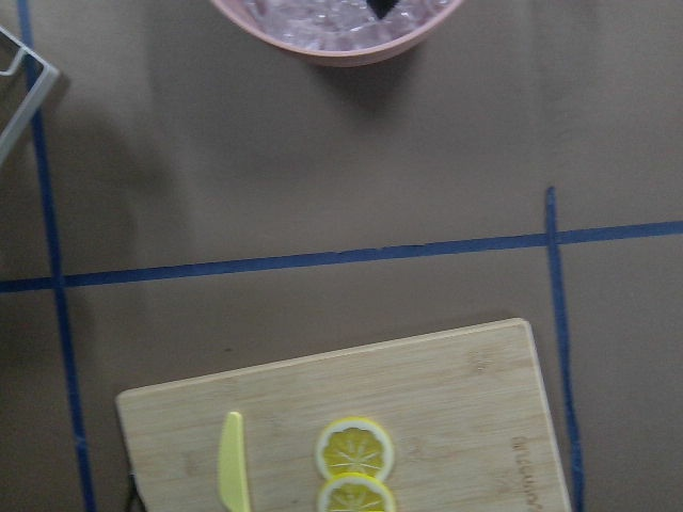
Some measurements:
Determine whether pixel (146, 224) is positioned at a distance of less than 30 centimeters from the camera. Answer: no
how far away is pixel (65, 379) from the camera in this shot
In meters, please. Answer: Roughly 0.412 meters.
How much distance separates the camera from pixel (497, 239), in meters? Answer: Around 0.388 meters.
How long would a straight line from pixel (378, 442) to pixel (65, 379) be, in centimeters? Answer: About 26.3 centimeters.
